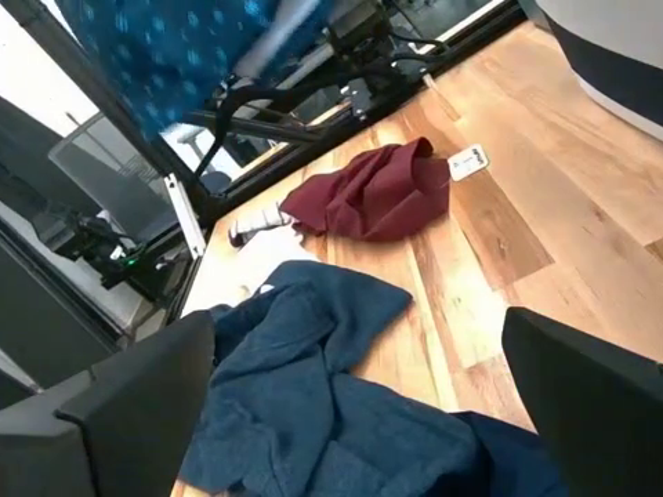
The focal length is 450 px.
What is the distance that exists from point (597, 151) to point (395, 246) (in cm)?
17.1

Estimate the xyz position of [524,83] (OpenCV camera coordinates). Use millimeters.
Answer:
(206, -177, 485)

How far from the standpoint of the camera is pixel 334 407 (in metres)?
0.267

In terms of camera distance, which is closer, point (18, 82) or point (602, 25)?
point (602, 25)

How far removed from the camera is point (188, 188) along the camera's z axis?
73.3 cm

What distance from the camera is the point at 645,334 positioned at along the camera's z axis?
0.223 meters

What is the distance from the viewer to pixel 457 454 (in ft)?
0.695

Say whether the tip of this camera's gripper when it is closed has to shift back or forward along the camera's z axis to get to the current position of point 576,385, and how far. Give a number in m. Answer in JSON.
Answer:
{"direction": "back", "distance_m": 0.027}

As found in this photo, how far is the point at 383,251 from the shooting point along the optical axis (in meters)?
0.408

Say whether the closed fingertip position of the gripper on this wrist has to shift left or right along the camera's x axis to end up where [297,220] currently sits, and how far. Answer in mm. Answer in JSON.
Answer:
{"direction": "left", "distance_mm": 46}

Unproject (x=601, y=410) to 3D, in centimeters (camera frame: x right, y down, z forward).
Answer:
(4.6, 2.7, 7.6)

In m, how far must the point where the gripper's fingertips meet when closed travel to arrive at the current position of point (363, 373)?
0.214

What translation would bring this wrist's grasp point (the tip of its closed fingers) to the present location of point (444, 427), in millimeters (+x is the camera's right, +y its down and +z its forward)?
(49, 73, 122)

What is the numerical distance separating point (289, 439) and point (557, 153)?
299mm

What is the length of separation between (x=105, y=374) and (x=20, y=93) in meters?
3.123

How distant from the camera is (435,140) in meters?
0.509

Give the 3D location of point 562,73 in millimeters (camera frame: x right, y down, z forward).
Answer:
(231, -174, 452)

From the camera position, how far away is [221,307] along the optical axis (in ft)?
1.391

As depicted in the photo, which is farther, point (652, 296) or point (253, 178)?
point (253, 178)

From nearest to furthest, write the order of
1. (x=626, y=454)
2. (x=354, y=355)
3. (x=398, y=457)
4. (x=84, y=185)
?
(x=626, y=454)
(x=398, y=457)
(x=354, y=355)
(x=84, y=185)

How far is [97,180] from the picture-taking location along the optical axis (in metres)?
2.236

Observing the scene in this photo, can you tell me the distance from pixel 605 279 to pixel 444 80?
443mm

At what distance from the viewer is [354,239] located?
1.463 feet

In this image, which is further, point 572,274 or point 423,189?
point 423,189

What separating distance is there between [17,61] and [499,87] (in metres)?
2.902

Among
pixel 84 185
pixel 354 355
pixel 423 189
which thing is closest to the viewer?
pixel 354 355

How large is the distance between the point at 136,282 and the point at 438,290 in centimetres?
71.1
